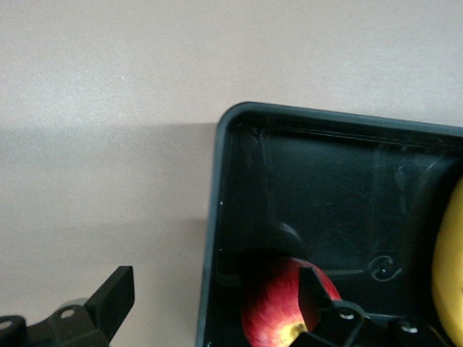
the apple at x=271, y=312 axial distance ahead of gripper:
0.013 metres
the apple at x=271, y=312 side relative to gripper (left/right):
right
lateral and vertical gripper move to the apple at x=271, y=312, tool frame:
right: 0.035 metres; down: 0.026 metres
